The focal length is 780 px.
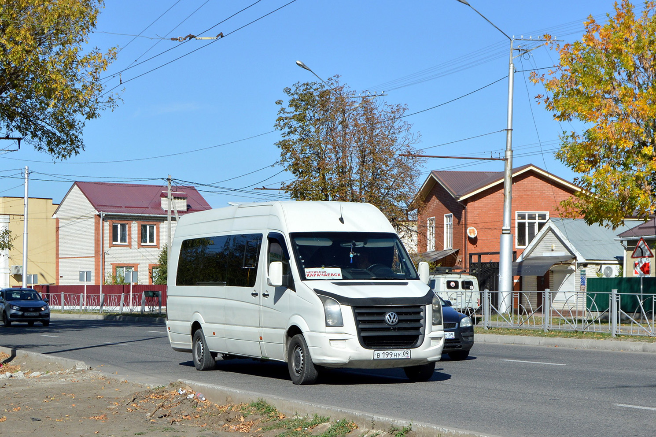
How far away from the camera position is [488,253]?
138 ft

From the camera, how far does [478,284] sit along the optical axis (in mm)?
35812

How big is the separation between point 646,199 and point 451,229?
1073 inches

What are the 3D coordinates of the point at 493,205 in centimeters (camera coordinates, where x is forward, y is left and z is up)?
(4709, -994, 75)

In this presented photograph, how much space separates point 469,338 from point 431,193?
3659cm

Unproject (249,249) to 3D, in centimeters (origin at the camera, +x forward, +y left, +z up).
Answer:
(1237, 124, -50)

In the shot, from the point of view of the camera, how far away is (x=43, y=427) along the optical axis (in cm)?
822

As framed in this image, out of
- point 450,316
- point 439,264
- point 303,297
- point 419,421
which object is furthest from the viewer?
point 439,264

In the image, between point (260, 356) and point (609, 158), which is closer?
point (260, 356)

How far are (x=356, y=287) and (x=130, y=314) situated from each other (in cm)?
3044

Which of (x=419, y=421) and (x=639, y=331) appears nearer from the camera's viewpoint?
(x=419, y=421)

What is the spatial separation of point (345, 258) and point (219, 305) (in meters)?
2.77

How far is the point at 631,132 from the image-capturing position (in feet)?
73.7

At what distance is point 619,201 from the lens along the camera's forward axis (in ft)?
74.4

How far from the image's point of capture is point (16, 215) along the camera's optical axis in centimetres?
7031

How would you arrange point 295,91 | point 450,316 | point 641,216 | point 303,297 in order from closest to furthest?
point 303,297, point 450,316, point 641,216, point 295,91

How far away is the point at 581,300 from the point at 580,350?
3.09 meters

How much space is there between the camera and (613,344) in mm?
19125

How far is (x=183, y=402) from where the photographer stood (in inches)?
363

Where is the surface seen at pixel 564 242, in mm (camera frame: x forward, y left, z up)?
(41688, -12596, -1277)

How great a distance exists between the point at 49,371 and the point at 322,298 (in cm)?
575

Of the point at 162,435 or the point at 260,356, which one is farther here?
the point at 260,356

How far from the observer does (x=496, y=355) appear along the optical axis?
16.8 metres
